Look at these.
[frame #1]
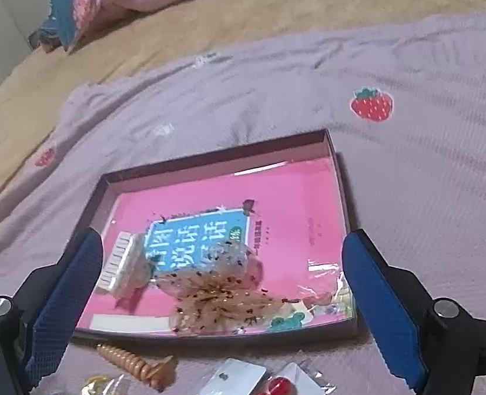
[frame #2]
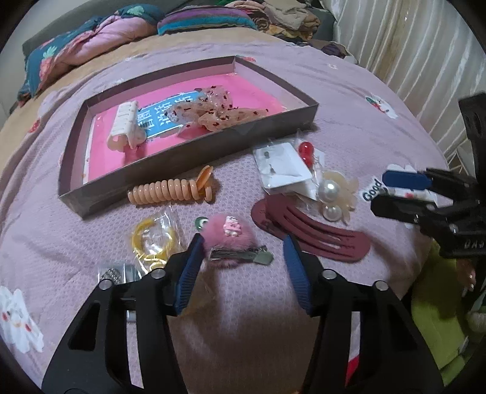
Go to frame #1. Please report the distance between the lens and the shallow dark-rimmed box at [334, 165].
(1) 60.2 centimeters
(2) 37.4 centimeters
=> 2
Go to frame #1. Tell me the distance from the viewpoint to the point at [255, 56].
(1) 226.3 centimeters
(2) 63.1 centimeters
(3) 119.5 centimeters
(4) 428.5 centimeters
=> 2
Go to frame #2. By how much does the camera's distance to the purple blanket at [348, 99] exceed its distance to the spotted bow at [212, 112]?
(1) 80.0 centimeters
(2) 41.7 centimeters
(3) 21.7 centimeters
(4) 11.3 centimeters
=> 4
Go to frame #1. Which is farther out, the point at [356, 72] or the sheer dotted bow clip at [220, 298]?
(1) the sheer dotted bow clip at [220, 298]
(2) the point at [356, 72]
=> 2
